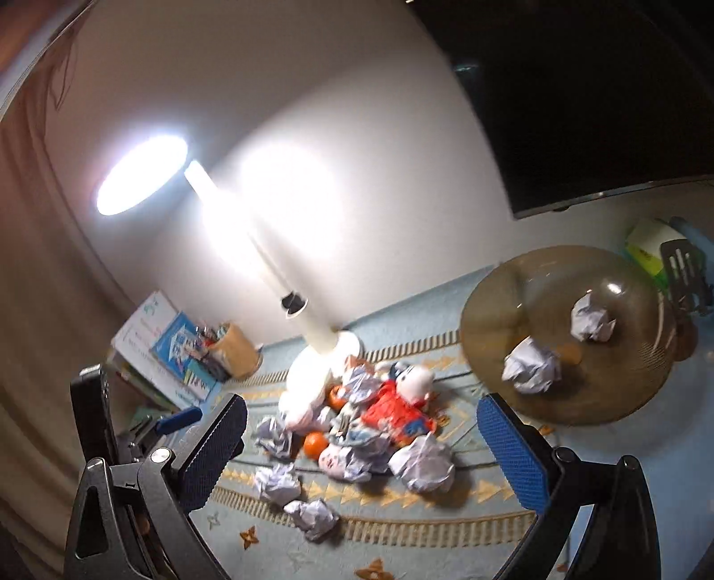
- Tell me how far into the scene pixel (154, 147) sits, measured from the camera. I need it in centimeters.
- 22.8 centimeters
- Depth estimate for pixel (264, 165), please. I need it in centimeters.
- 36.6 centimeters
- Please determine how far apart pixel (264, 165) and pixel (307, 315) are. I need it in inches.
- 10.1 inches
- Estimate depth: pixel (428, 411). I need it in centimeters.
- 33.3 centimeters
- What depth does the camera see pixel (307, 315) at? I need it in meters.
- 0.453 meters
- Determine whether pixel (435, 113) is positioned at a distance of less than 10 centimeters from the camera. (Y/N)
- N
